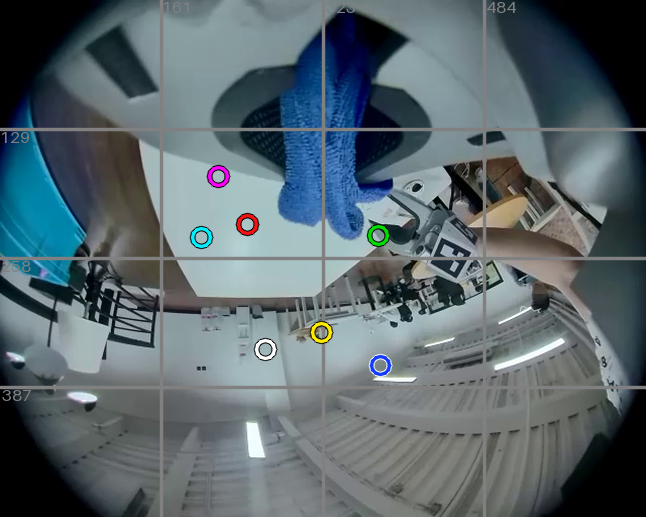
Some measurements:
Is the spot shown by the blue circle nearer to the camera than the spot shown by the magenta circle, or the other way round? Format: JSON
{"answer": "spot shown by the magenta circle"}
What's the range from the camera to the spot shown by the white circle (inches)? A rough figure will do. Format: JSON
{"answer_in": 122}
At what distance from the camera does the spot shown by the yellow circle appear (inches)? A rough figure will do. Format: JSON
{"answer_in": 159}
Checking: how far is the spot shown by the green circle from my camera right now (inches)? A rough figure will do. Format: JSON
{"answer_in": 12}
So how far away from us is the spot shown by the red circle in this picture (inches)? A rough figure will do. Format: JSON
{"answer_in": 12}
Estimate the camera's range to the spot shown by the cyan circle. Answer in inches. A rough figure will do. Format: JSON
{"answer_in": 12}
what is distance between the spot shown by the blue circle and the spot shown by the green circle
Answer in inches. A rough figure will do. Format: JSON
{"answer_in": 214}
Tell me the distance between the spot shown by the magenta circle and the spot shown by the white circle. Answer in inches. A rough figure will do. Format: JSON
{"answer_in": 150}
